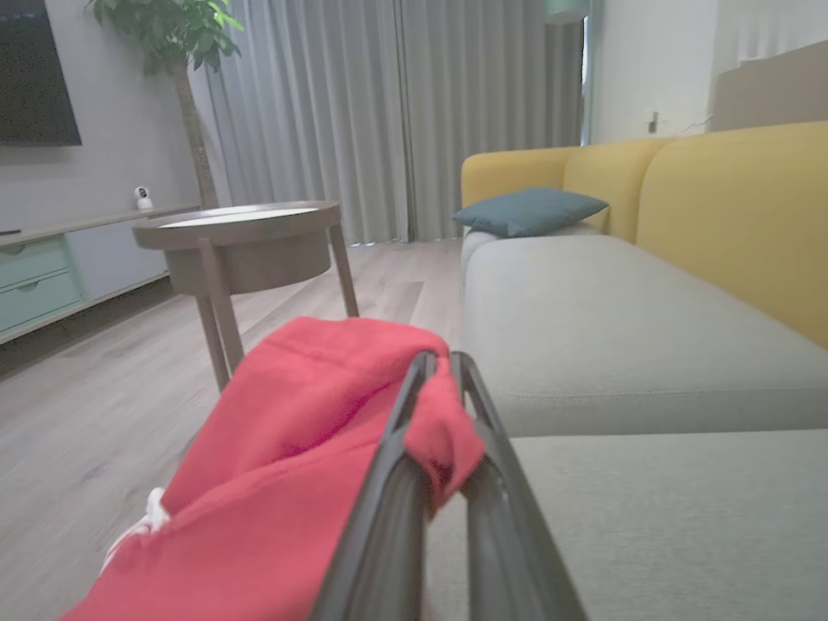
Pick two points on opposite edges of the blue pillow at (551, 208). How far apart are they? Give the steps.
Real size: about 54.8 cm
Endpoints: (466, 225), (598, 199)
Size in pixels = sqrt((598 - 466)^2 + (225 - 199)^2) = 135 px
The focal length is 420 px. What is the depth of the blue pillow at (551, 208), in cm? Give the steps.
Depth = focal length * real size / size in pixels = 420 * 54.8 / 135 = 170.5 cm
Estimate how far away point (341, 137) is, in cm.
351.7
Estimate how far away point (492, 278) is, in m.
1.096
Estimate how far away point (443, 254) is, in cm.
313.7
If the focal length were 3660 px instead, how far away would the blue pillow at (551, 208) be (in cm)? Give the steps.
Depth = focal length * real size / size in pixels = 3660 * 54.8 / 135 = 1485.7 cm
